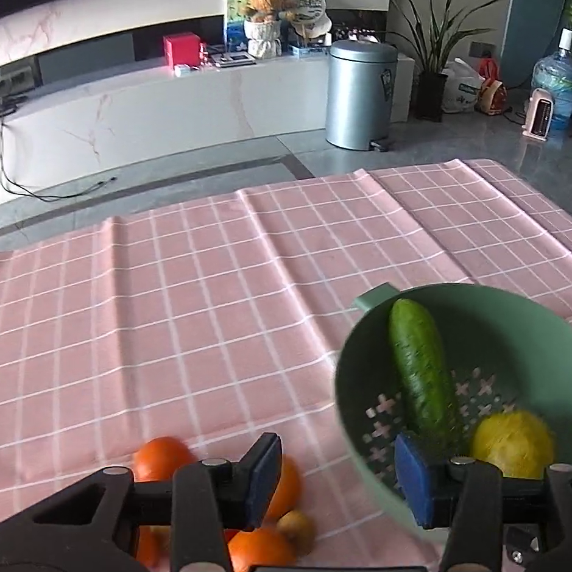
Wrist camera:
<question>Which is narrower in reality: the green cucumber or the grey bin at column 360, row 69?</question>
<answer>the green cucumber</answer>
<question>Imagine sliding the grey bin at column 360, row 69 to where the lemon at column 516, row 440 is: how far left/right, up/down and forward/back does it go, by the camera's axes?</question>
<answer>3.0 cm to the right, 98.2 cm down, 111.8 cm back</answer>
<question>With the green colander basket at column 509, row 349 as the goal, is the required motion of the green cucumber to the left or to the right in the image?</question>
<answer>right</answer>
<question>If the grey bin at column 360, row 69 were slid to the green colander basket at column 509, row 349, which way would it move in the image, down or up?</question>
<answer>down</answer>
